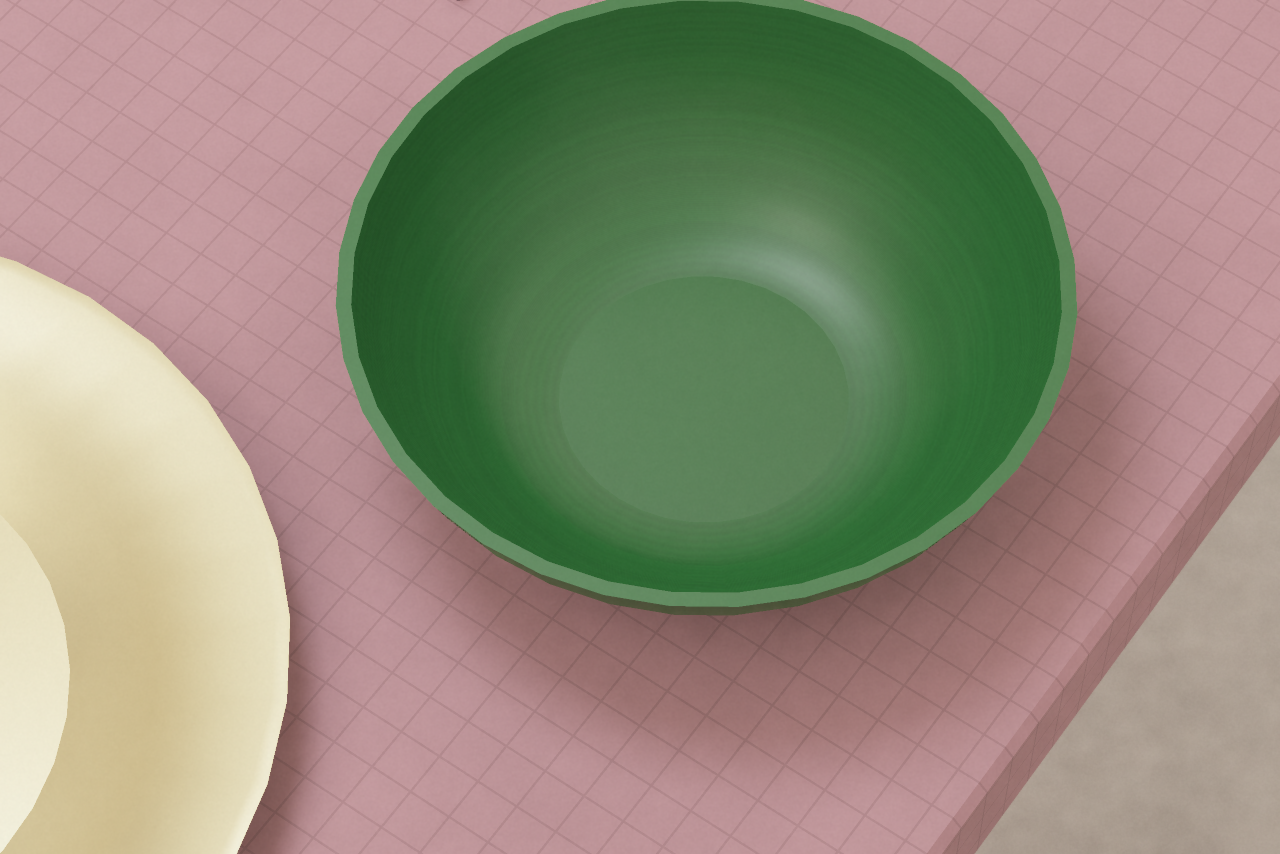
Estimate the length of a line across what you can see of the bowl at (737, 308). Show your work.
Actual span ≈ 14.3 cm
Opposite edges: (336, 308), (1076, 308)
Apparent span = 1076 - 336 = 740 px
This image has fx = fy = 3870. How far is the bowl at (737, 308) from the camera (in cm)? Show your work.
Depth = focal length · actual span / apparent span = 3870 · 14.3 / 740 = 74.8 cm
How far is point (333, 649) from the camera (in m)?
0.76
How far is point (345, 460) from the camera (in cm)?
78.4
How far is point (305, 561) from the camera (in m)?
0.77
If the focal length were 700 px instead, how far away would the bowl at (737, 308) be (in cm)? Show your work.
Depth = focal length · actual span / apparent span = 700 · 14.3 / 740 = 13.5 cm
